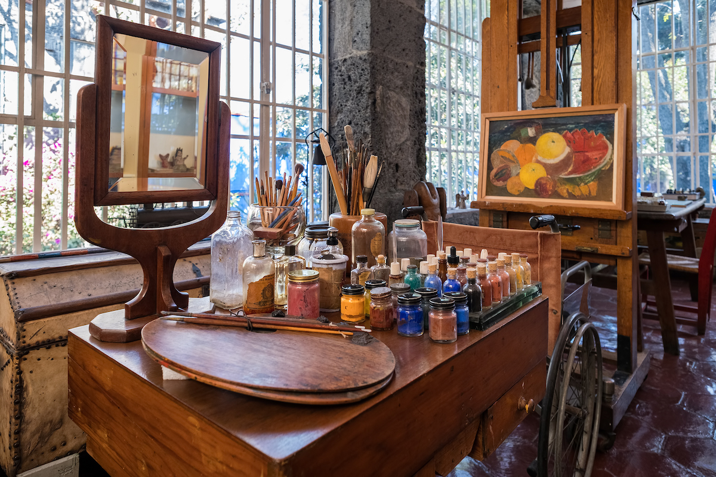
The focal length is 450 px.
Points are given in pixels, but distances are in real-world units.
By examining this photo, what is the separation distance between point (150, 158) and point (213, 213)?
0.23 meters

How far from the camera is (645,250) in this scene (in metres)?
4.06

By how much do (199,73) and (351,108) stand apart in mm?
1959

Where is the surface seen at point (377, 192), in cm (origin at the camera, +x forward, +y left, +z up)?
(315, -14, 32)

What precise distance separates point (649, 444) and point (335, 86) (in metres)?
2.84

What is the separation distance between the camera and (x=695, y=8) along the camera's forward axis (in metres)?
5.79

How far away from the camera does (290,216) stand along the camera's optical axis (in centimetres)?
140

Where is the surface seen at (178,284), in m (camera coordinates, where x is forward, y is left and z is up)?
(2.09, 0.84, -0.21)

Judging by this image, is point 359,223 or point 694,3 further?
point 694,3

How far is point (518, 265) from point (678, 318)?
324 centimetres

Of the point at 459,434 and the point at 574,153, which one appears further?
the point at 574,153

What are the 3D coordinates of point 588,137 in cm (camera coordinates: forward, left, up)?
(263, -135, 59)

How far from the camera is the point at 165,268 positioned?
1.22m

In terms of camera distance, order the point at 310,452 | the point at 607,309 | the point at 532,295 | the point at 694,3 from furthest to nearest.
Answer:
the point at 694,3
the point at 607,309
the point at 532,295
the point at 310,452

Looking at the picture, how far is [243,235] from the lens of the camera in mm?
1324

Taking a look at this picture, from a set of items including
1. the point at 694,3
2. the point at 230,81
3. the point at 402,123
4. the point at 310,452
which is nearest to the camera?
the point at 310,452

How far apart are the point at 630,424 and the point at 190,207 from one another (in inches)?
103

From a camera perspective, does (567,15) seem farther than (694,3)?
No

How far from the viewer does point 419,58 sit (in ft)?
11.2

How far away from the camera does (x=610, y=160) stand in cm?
255

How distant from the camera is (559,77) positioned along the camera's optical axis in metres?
3.42

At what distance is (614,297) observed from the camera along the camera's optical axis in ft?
15.7

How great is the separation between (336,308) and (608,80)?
90.3 inches
